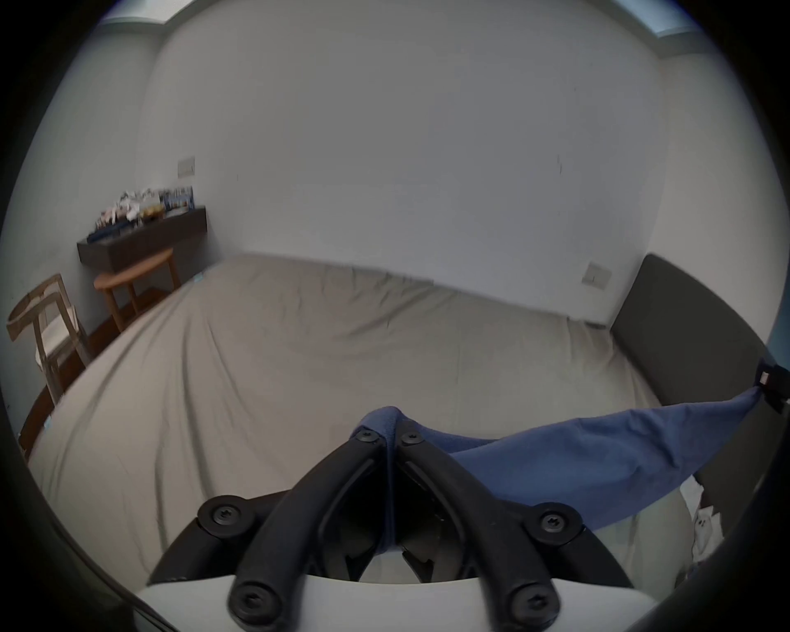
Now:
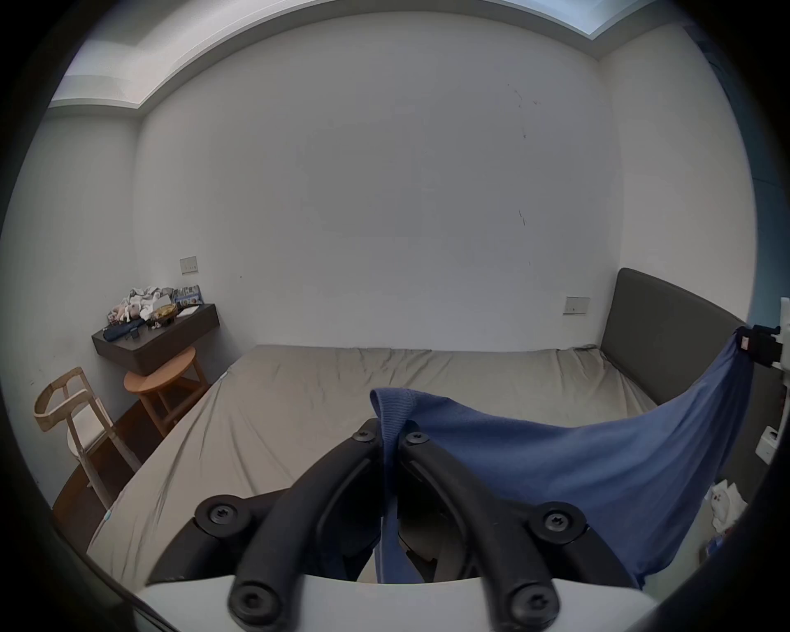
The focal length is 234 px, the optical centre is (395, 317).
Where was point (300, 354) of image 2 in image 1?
[285, 264]
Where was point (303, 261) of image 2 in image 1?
[308, 161]
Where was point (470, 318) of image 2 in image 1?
[484, 256]
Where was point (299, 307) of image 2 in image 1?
[294, 212]
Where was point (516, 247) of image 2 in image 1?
[548, 190]
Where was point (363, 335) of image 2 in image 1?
[359, 252]
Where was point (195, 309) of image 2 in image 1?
[184, 210]
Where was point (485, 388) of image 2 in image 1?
[490, 333]
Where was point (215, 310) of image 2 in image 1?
[205, 213]
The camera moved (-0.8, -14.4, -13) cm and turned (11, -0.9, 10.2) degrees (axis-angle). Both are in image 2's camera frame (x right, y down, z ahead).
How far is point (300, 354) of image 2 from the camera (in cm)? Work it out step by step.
Same point in image 1: (285, 264)
Lens distortion: too large to triangulate
Depth ≈ 108.5 cm
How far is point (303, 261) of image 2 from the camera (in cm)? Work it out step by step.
Same point in image 1: (308, 161)
Lens distortion: too large to triangulate
Depth ≈ 100.1 cm
